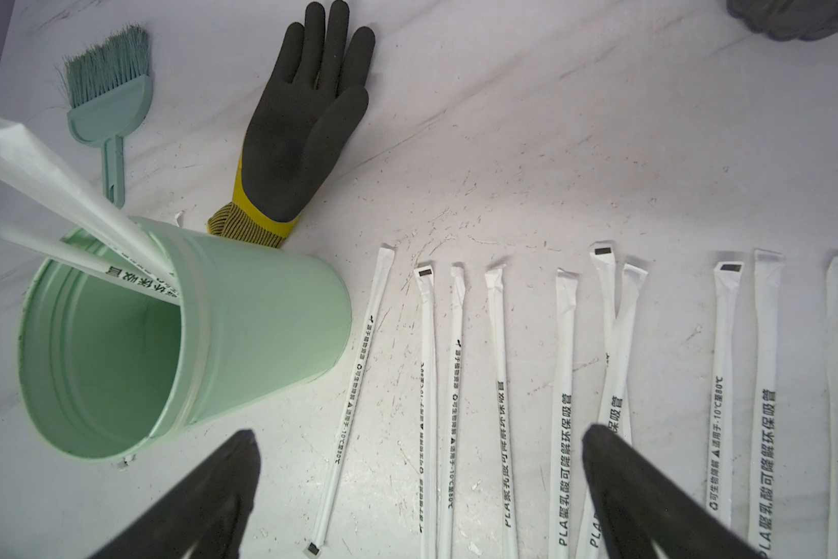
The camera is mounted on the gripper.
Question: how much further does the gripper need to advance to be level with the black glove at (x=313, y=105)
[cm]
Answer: 26.2 centimetres

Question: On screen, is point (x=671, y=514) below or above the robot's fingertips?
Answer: Below

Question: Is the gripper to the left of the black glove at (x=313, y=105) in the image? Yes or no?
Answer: No

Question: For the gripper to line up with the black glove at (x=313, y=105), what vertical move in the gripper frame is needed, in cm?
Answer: Up by 5.9 centimetres

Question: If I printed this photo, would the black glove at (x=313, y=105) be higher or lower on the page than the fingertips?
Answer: Higher

